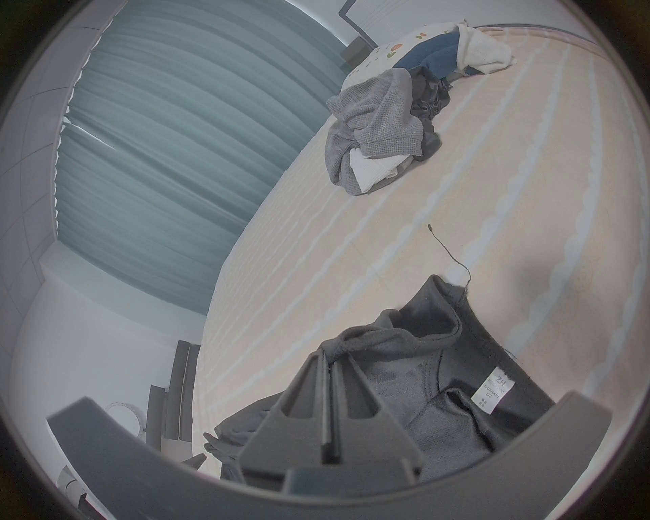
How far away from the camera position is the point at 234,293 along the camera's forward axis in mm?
690

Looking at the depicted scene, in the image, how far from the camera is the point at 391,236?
0.21 m

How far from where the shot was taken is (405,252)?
0.616 ft

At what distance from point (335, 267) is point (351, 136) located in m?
0.24

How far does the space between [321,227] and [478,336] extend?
1.013ft

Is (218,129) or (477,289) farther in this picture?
(218,129)

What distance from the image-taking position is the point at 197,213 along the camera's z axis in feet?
4.35

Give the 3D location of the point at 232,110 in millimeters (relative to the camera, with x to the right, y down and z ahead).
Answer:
(-667, -1080, 934)

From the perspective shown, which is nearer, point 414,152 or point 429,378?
point 429,378

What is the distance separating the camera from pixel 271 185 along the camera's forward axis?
4.474 ft

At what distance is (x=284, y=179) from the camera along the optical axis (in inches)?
36.44

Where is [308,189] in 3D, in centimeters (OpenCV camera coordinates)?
(-5.0, -21.9, 52.1)

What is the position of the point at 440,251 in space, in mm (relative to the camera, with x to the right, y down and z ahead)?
(116, -9, 156)

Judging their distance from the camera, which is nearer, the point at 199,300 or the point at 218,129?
the point at 218,129

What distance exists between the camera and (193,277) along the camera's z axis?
5.670 feet

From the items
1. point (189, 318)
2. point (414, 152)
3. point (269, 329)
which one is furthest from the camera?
point (189, 318)

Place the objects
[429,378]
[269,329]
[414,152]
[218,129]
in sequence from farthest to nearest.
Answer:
[218,129] > [269,329] > [414,152] > [429,378]

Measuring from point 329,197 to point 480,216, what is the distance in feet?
1.01

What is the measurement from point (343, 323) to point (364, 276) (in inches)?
2.58

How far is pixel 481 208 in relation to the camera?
5.33 inches

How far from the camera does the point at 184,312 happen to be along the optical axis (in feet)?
6.44

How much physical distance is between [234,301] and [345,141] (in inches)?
25.59

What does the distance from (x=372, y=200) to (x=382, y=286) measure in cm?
14.4
